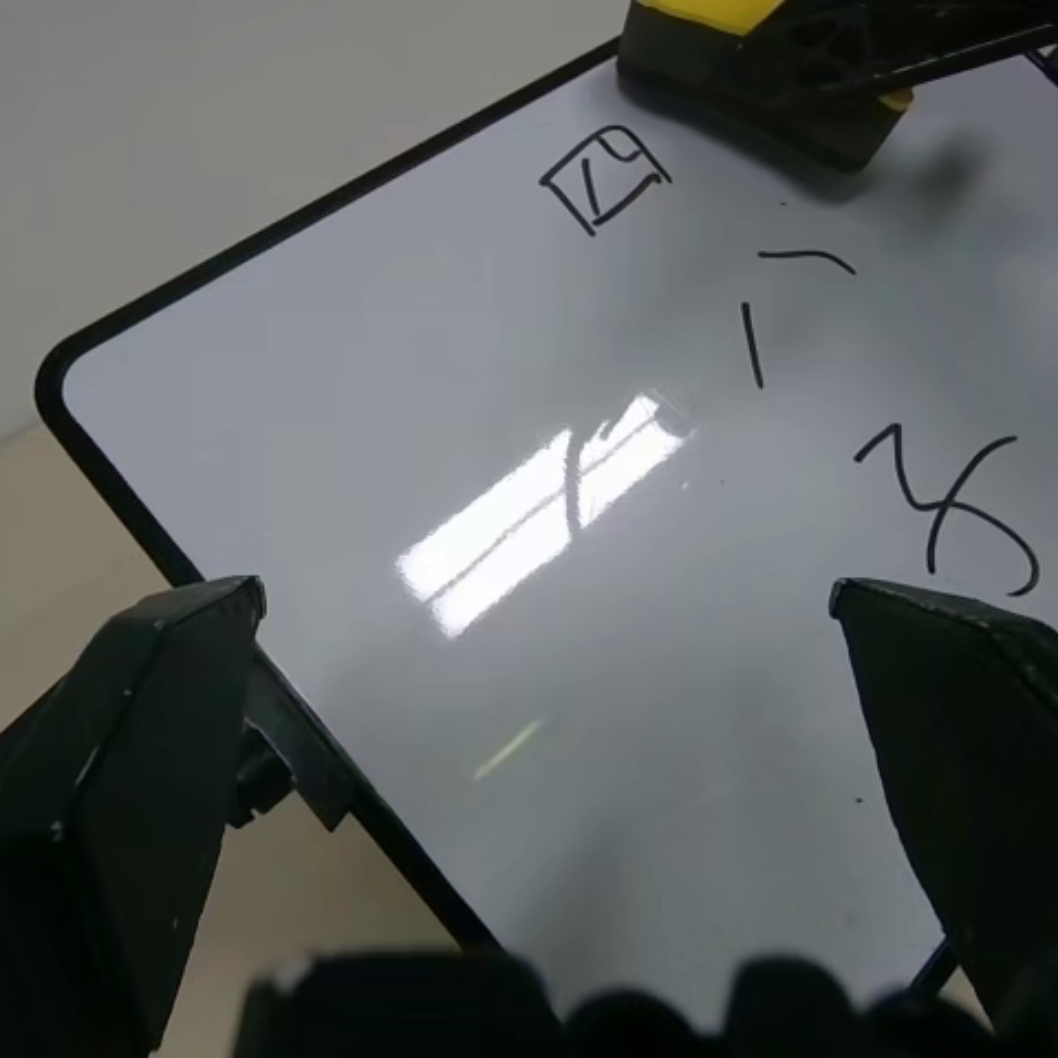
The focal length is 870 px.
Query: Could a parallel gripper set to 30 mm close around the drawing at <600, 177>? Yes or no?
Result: Yes
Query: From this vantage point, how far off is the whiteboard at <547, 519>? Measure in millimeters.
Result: 175 mm
